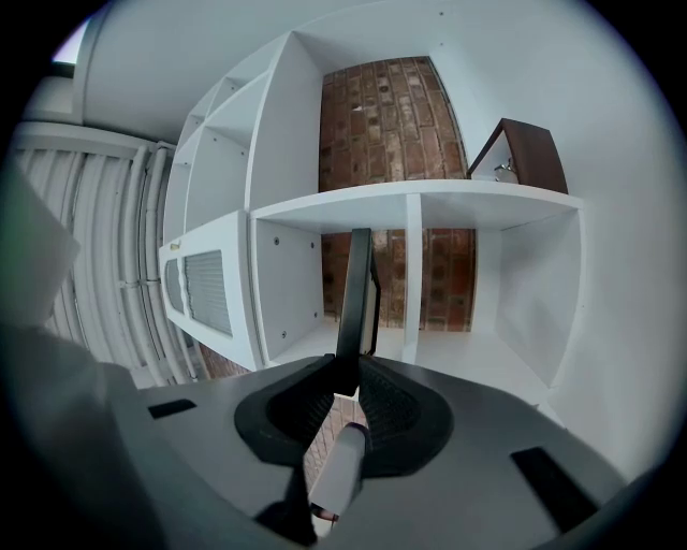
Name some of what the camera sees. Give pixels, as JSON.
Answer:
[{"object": "brown box", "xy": [527, 154]}]

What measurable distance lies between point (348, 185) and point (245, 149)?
45.8 cm

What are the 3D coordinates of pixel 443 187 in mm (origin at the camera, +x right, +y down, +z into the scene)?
(103, -92, 146)

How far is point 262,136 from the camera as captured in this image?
0.783 feet

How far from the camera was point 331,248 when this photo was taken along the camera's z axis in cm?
52.4

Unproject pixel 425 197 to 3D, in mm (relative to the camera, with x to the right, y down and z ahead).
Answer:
(91, -89, 166)

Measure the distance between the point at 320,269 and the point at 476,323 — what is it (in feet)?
1.423

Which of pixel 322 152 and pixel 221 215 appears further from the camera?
pixel 322 152

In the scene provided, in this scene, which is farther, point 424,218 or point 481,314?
point 481,314

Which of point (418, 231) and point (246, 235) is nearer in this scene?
point (418, 231)

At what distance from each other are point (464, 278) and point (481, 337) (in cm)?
16.9

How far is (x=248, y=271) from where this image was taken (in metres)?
0.249

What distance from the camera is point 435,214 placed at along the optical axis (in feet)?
0.753

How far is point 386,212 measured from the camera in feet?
0.768

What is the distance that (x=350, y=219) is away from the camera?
282mm

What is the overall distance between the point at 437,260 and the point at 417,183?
12.96 inches

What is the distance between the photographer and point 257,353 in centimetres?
25.9

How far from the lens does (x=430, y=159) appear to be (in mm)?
393
